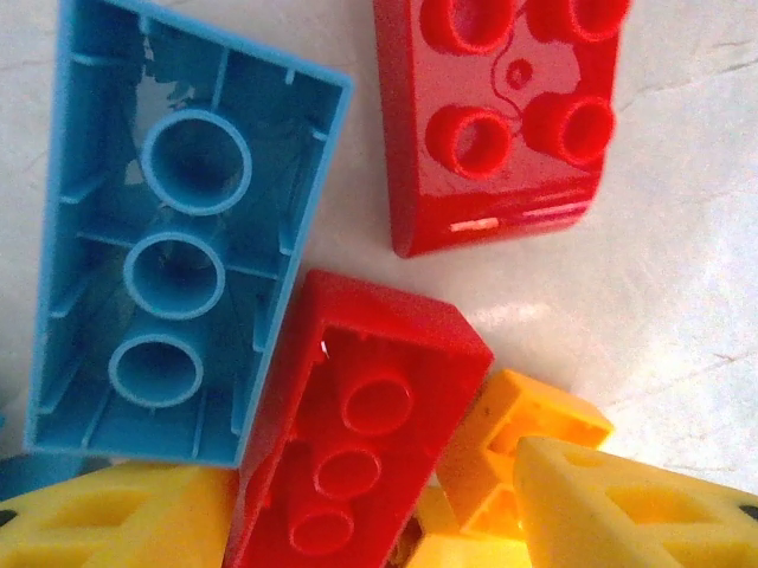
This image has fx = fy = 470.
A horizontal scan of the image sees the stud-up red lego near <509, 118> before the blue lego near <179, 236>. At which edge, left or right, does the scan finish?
Left

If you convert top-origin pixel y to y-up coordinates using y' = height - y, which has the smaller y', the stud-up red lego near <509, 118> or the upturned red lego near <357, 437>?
The upturned red lego

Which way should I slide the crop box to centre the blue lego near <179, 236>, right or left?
Left

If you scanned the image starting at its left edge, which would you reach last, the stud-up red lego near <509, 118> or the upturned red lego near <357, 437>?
The stud-up red lego

